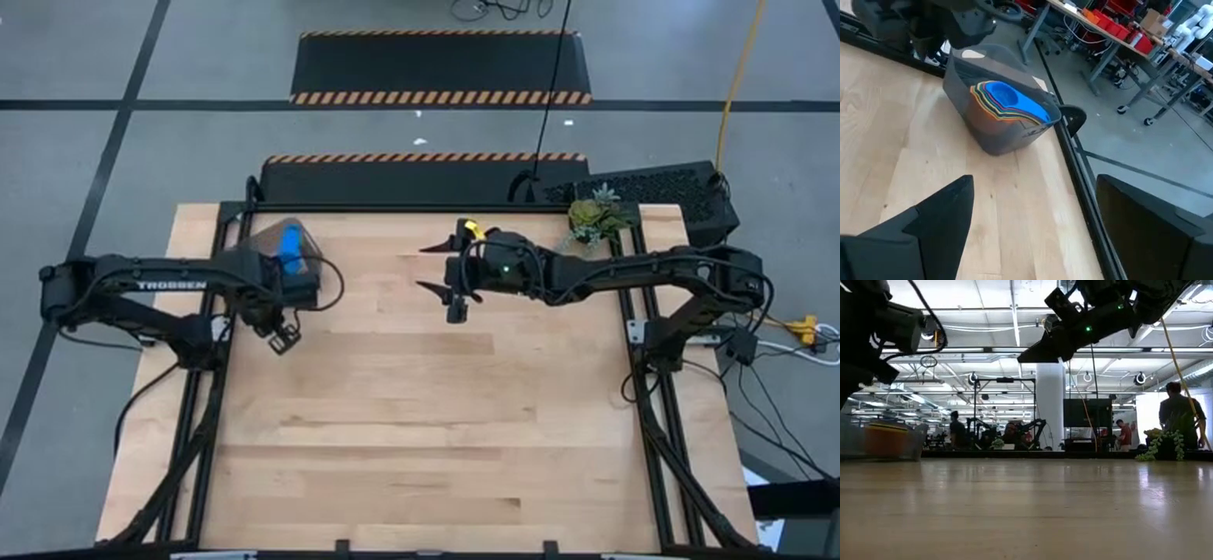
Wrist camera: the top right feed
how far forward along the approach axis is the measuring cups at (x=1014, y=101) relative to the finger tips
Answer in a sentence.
Along where the gripper points, the separation between its tips and the measuring cups at (x=1014, y=101) is 11.7 inches.
